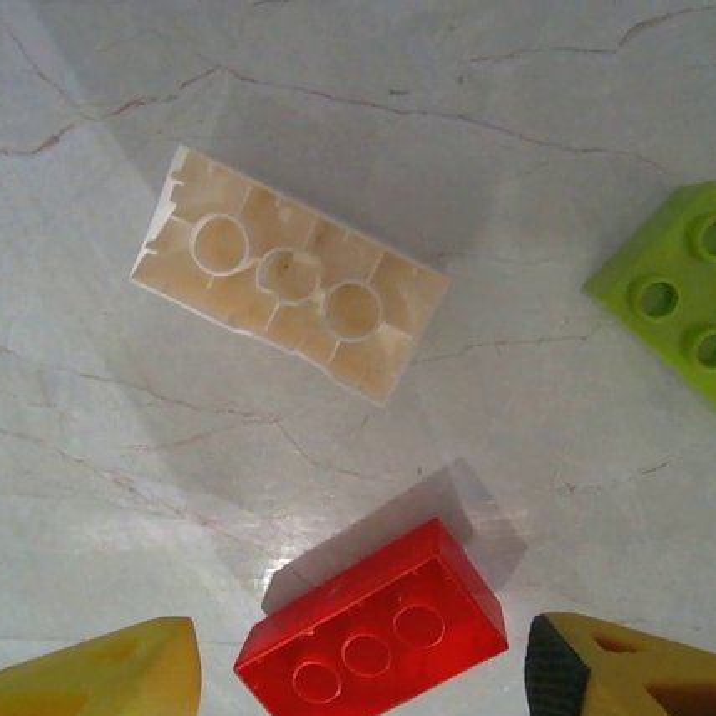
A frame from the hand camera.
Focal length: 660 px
After rotating the image 180 degrees, does the lime brick located at (x=701, y=283) appear to the left of the red lego located at (x=412, y=618)?
=> yes
The arm nudges the red lego located at (x=412, y=618) directly toward the lime brick located at (x=701, y=283). In which image direction does the red lego located at (x=412, y=618) move, right or left?
=> right
